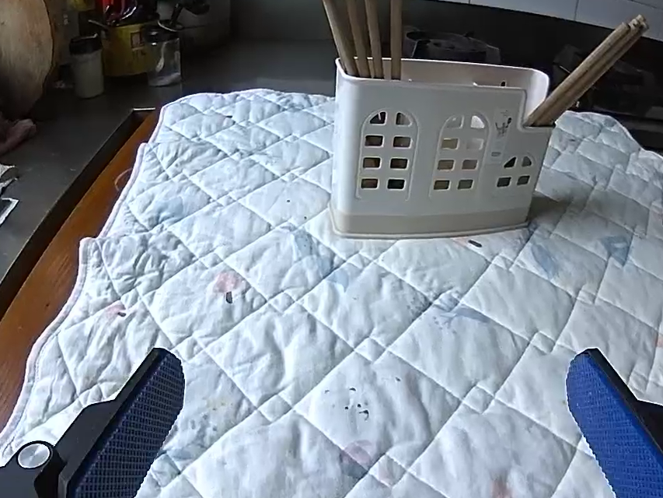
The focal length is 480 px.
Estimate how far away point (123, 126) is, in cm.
65.2
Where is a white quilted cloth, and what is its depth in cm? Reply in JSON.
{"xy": [377, 464], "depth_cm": 23.9}
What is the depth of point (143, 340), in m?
0.296
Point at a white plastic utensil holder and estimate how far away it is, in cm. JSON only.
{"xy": [433, 152], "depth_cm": 38.2}
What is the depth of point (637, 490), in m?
0.070
